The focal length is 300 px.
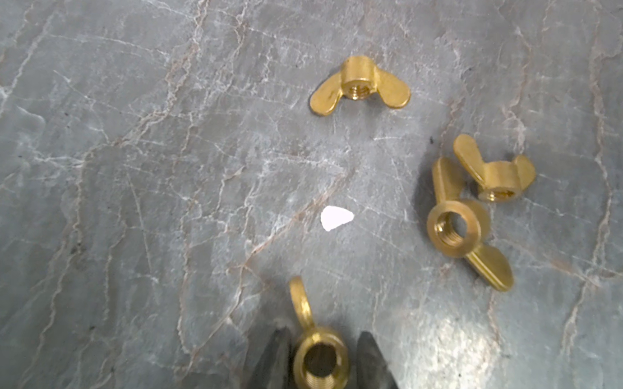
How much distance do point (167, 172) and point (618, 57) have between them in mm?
214

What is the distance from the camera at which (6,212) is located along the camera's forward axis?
0.11m

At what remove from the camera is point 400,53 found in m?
0.13

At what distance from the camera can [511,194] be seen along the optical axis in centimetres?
11.1

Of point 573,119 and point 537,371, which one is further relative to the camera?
point 573,119

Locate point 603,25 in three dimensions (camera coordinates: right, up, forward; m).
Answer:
(0.150, 0.081, 0.145)

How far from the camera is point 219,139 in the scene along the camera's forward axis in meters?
0.12

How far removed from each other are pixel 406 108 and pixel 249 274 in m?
0.09

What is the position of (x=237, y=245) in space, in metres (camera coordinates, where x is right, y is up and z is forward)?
(-0.025, -0.016, 0.108)

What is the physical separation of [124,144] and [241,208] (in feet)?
0.17

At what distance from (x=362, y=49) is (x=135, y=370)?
0.457 feet

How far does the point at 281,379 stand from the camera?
0.08 metres

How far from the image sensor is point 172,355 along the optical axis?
0.322 ft

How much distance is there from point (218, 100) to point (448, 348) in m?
0.12

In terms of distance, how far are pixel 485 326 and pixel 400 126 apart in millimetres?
74

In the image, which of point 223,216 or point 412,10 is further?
point 412,10

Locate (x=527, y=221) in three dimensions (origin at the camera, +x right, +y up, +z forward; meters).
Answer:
(0.084, -0.009, 0.116)

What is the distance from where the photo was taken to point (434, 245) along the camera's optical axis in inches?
4.37

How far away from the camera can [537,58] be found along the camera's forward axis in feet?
0.45

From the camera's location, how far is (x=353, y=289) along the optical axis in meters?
0.11
